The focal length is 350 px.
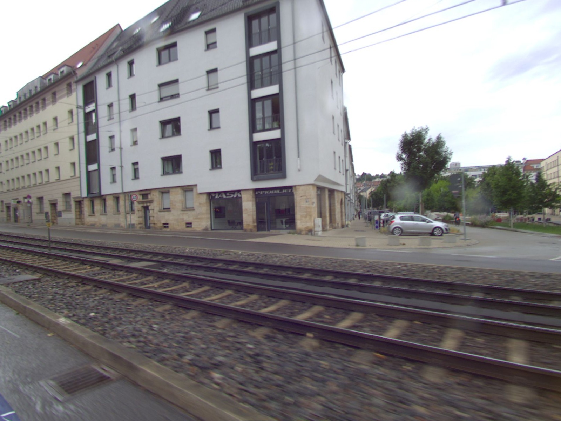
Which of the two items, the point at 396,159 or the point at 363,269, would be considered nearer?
the point at 363,269

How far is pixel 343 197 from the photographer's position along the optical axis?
3786cm

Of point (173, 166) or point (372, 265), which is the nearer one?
point (372, 265)

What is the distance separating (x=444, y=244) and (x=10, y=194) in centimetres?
5864

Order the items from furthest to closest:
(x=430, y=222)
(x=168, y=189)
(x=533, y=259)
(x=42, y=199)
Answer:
(x=42, y=199) → (x=168, y=189) → (x=430, y=222) → (x=533, y=259)

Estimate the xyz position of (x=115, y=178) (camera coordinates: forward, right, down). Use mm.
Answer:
(34246, -16642, -3104)

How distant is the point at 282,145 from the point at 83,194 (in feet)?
82.3

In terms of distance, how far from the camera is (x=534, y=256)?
44.7 feet

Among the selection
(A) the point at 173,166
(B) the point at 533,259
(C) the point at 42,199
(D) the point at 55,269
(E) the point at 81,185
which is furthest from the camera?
(C) the point at 42,199

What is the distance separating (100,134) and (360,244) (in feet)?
97.1

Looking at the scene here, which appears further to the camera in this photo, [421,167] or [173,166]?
[173,166]

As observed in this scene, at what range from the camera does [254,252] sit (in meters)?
14.1

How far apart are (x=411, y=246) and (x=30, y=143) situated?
50220 millimetres

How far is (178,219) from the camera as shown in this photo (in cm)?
2886

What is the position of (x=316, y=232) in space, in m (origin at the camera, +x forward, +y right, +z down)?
(24.04, 2.44, 1.44)

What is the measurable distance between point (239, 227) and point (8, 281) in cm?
2504

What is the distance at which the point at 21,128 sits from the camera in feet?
154

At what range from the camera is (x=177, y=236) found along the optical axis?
2374 cm

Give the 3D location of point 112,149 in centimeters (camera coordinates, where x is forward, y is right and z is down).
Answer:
(3412, -1687, -590)

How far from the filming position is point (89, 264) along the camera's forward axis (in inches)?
396

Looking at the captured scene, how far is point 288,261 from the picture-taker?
1131 cm

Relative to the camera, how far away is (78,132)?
1465 inches

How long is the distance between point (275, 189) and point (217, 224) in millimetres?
7367
